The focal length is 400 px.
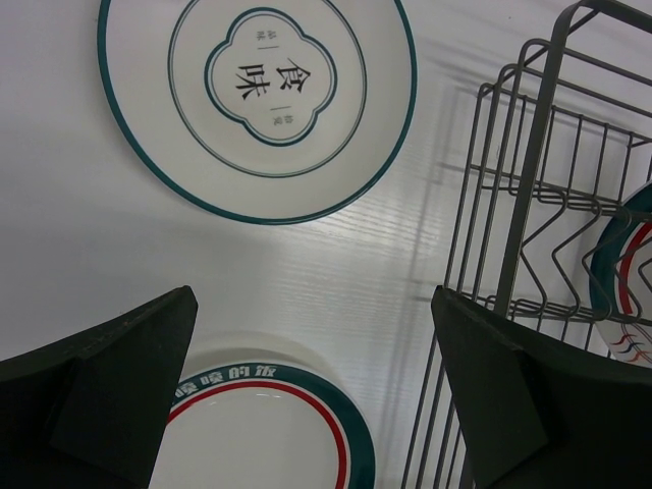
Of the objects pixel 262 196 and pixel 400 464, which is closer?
pixel 262 196

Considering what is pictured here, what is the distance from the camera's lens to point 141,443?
0.104 meters

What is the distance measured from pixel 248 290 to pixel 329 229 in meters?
0.073

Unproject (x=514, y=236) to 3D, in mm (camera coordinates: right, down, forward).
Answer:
(102, -5, 219)

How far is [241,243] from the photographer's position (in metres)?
0.276

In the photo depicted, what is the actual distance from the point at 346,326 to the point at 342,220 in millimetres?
81

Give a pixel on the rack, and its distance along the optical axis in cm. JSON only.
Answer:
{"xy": [530, 153], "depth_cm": 21.7}

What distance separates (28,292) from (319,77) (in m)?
0.232

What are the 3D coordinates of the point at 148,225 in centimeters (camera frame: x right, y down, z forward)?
(-11.7, -1.3, 25.7)

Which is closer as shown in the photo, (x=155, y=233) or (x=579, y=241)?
(x=155, y=233)

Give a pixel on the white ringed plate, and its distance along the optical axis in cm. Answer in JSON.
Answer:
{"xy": [256, 103], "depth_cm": 26.6}

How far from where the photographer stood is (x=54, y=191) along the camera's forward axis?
0.786ft

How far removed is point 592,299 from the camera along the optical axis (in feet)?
1.197

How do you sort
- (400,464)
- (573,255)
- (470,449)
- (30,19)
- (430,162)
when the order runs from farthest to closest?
(573,255) > (400,464) > (430,162) > (30,19) > (470,449)

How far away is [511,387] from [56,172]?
0.266m

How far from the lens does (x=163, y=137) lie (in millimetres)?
248

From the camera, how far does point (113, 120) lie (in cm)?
24.5

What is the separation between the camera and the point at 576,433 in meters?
0.063

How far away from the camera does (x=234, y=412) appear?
28.4 centimetres
